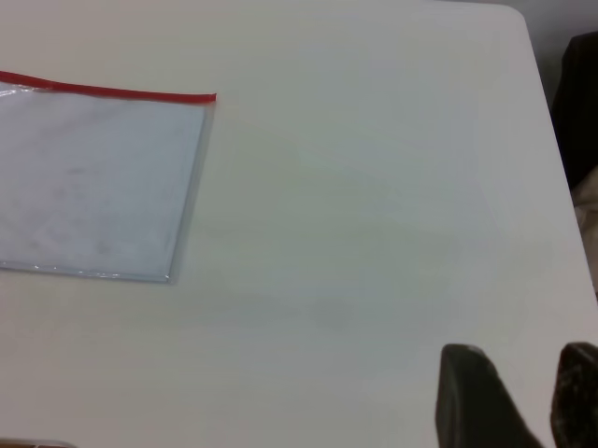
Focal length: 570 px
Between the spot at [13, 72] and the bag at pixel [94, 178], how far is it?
175 millimetres
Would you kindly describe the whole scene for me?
A mostly bare, pale tabletop fills the view, with a flat, translucent pouch with a red strip along its top edge lying at the left. Two dark gripper fingers reach in at the lower right. Beyond the right edge of the table there are some dark and beige shapes that are hard to make out.
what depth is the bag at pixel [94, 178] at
536 millimetres
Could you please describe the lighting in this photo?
Soft and fairly dim.
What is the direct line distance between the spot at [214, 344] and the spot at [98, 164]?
218 millimetres
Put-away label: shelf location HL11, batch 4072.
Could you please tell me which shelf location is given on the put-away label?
The shelf location is HL11.
